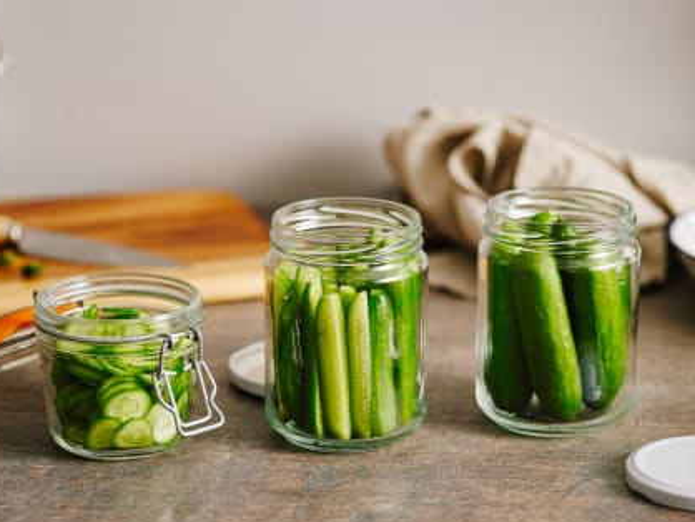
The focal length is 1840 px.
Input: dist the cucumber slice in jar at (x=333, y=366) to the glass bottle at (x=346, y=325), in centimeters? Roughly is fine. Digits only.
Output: 2
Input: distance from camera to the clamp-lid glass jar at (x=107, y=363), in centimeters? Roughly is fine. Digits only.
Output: 95
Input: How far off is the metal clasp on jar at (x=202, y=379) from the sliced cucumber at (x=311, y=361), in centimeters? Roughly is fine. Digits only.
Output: 6
